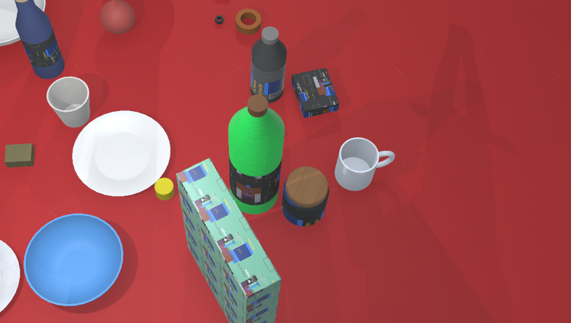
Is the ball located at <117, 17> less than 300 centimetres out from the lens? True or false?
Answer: true
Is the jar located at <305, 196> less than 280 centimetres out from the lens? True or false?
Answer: true
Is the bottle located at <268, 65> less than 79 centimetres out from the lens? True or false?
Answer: false
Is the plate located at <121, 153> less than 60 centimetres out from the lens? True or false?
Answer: false
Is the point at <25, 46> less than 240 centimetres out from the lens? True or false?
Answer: true
